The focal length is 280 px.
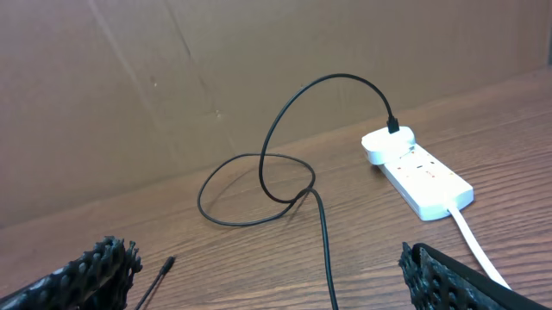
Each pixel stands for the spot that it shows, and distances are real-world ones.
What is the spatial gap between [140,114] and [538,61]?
0.82 meters

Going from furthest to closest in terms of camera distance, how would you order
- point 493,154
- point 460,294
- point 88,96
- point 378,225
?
1. point 88,96
2. point 493,154
3. point 378,225
4. point 460,294

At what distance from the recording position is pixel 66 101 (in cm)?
62.6

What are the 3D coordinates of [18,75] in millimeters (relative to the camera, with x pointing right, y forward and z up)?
(-558, 608, 172)

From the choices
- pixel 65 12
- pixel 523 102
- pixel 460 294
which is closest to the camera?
pixel 460 294

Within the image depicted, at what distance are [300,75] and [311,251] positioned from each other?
359 millimetres

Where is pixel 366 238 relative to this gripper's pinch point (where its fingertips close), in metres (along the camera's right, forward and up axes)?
(0.107, 0.225, -0.063)

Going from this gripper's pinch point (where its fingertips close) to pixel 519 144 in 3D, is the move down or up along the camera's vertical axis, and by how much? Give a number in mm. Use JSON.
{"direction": "up", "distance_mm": 47}

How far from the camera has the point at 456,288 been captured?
71 mm

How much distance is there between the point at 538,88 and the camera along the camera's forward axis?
0.47 m

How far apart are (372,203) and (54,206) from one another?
841mm

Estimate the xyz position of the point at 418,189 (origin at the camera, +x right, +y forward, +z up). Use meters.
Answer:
(0.169, 0.325, -0.041)

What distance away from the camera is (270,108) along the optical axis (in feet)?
1.97

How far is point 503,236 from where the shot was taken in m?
0.27

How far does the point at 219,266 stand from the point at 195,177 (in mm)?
314

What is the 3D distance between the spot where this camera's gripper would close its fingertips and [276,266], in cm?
25.5

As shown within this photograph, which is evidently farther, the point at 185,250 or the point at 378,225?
the point at 185,250

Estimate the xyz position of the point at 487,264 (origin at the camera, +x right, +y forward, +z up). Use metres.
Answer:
(0.175, 0.227, -0.091)

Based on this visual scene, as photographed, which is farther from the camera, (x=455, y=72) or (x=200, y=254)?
(x=455, y=72)

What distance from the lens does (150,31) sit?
54.6cm

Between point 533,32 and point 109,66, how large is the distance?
0.82 m

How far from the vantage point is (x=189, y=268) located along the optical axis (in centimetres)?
37.9

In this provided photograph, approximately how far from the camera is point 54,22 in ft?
1.81

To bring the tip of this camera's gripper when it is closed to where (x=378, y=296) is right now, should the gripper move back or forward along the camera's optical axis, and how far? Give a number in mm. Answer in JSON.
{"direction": "forward", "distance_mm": 161}

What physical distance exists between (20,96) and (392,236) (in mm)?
805

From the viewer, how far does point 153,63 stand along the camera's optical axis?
574mm
